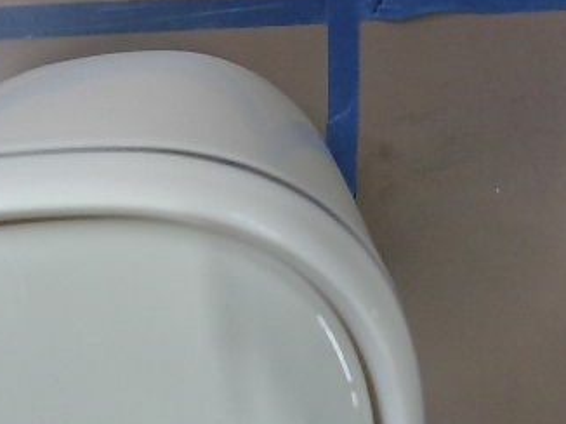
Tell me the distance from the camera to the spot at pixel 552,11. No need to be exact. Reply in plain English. The depth is 10 inches.
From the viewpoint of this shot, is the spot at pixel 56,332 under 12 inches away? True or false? true
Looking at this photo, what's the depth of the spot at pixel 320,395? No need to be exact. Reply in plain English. 6 inches from the camera.
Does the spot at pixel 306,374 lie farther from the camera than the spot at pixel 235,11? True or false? false
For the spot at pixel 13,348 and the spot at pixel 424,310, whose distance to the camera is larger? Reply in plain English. The spot at pixel 424,310, it's more distant.
